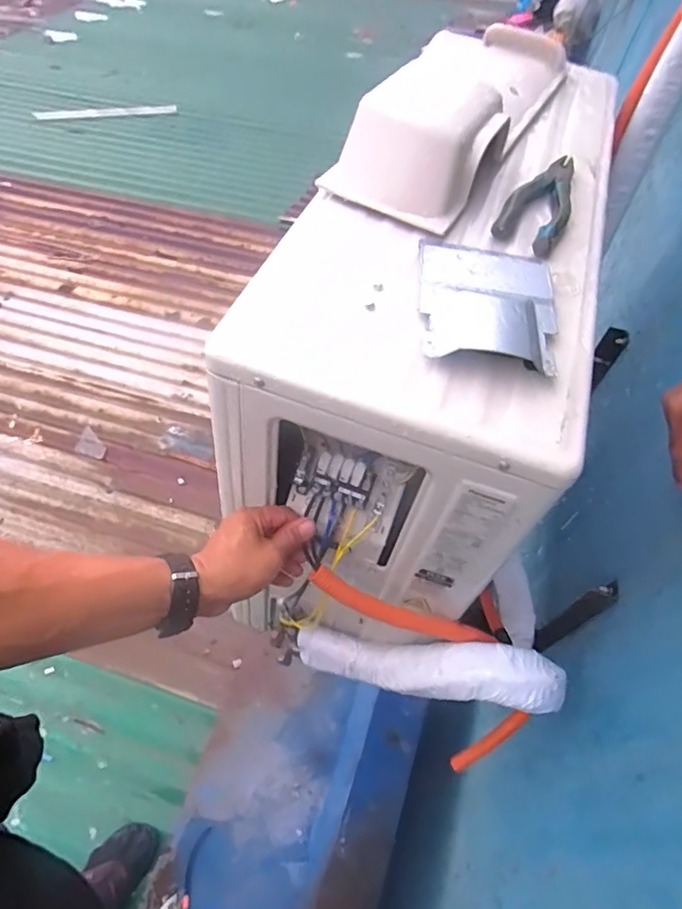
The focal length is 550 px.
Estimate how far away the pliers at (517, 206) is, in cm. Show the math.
Opposite edges: (571, 157), (494, 238)
Real size across the view ≈ 11.7 cm
Size in pixels = √((571 - 494)² + (238 - 157)²) = 112 px
Depth = focal length · real size / size in pixels = 550 · 11.7 / 112 = 57.5 cm
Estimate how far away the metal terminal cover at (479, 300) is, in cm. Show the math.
Opposite edges: (418, 308), (555, 308)
Real size across the view ≈ 11.5 cm
Size in pixels = 555 - 418 = 137 px
Depth = focal length · real size / size in pixels = 550 · 11.5 / 137 = 46.2 cm
